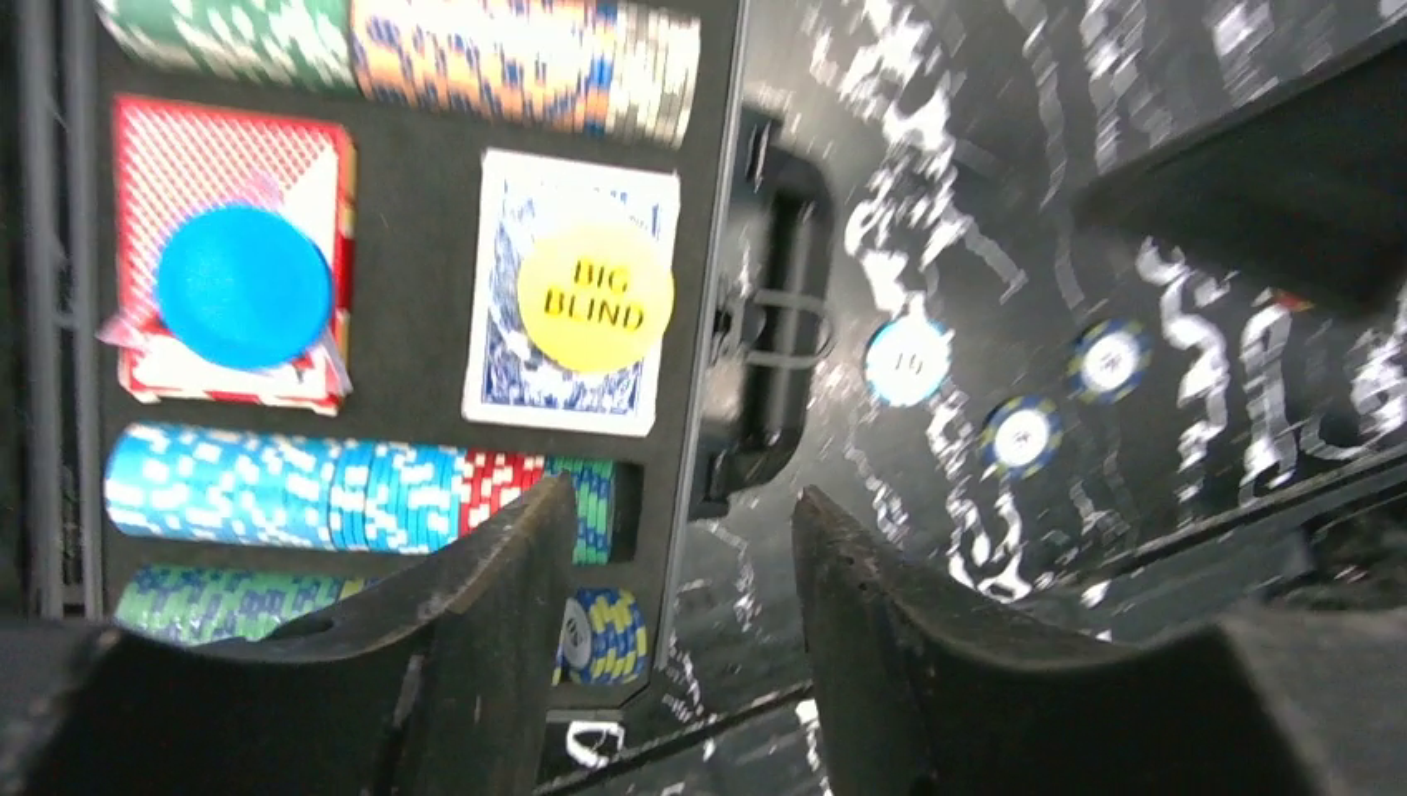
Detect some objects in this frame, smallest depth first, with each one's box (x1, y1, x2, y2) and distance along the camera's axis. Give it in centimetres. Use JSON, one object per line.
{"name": "blue round button", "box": [156, 206, 333, 370], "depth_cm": 21.3}
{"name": "red playing card deck", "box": [100, 95, 355, 415], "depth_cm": 21.7}
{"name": "yellow big blind button", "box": [518, 221, 674, 373], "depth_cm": 23.2}
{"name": "blue playing card deck", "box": [461, 149, 680, 438], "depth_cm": 23.7}
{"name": "light blue poker chip", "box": [864, 315, 952, 408], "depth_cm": 33.2}
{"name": "light blue poker chip", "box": [1067, 320, 1151, 405], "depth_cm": 34.9}
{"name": "light blue poker chip", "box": [981, 396, 1064, 479], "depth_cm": 35.0}

